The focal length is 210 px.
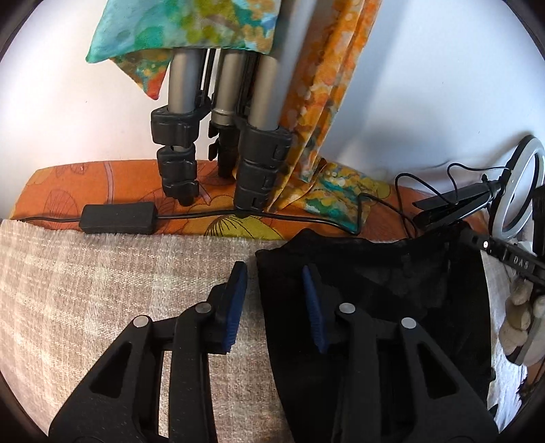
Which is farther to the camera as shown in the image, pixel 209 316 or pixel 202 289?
pixel 202 289

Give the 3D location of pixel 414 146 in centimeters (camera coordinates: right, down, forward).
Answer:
(12.7, -6.3, 15.0)

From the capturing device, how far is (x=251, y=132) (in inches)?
2.98

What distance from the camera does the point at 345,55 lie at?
6.8 centimetres

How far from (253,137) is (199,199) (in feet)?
0.248

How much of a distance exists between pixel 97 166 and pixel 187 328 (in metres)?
0.159

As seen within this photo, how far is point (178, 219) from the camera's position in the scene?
0.123 m

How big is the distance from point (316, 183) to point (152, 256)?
0.390 ft

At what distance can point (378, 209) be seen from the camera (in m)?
0.161

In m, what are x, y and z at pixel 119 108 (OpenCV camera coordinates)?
(-0.107, -0.075, 0.103)

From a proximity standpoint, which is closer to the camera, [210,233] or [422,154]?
[210,233]

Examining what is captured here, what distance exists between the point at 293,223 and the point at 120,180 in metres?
0.134

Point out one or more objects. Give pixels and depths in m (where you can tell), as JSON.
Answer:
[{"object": "ring light", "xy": [518, 198]}, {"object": "orange floral sheet", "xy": [85, 184]}, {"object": "black power box", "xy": [119, 218], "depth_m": 0.102}, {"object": "black garment", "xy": [375, 290]}, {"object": "grey woven towel", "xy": [85, 290]}]

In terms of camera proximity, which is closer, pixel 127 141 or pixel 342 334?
pixel 342 334

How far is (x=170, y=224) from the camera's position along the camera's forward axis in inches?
4.69

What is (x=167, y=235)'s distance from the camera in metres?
0.112

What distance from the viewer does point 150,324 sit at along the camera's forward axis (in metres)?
0.063

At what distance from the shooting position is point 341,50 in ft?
0.218
